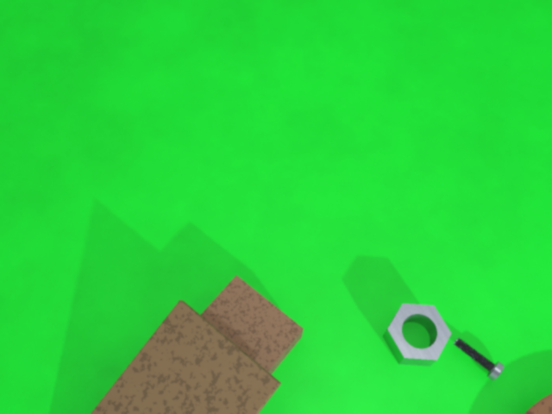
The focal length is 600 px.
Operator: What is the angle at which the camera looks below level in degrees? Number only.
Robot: 63
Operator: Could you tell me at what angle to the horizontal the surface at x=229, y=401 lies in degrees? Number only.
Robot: 16
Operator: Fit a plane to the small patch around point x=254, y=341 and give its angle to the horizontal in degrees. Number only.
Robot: 0
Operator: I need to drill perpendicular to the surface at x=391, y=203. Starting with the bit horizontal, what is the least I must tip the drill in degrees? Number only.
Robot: 90
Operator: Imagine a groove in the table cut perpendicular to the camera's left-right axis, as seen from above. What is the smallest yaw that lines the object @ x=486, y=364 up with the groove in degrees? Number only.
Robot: 52
